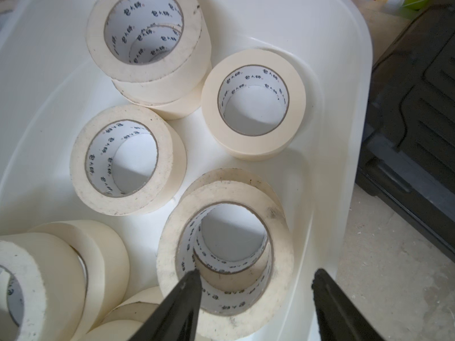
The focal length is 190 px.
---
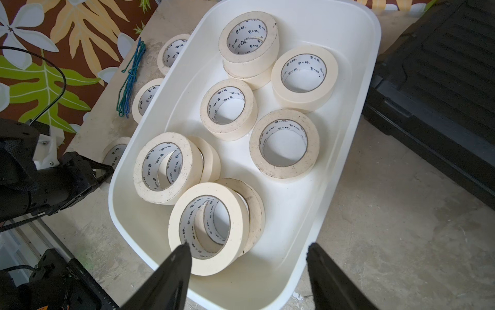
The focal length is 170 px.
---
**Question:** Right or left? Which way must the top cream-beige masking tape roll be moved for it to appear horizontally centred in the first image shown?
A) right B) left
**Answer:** A)

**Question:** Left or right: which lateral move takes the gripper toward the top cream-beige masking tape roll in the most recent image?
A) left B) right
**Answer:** A)

